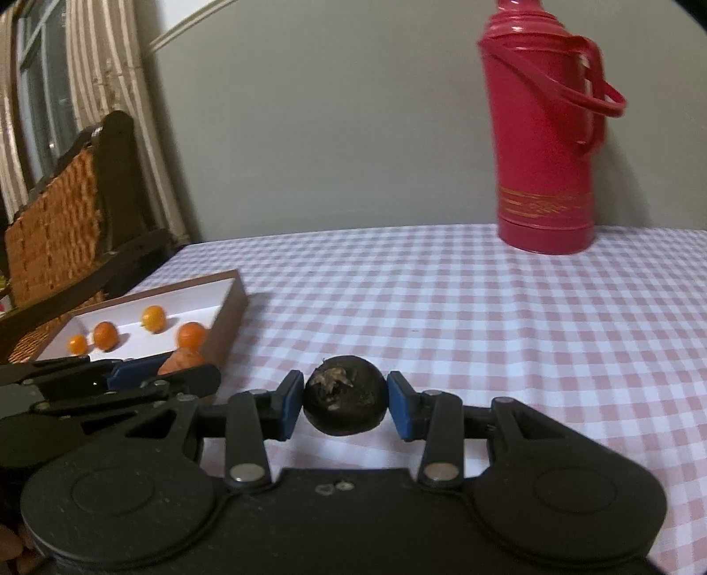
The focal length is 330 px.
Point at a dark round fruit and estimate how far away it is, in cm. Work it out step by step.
Location: (344, 400)
Opposite edges: (341, 356), (348, 435)
Apparent size = √((348 - 341)² + (435 - 356)²) = 79 px
Actual size ≈ 3.3 cm
Distance = focal length × actual size / apparent size = 330 × 3.3 / 79 = 13.8 cm
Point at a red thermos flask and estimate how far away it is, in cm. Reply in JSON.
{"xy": [548, 120], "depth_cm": 28.8}
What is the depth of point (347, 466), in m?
0.189
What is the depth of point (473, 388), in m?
0.224
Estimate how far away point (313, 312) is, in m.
0.362
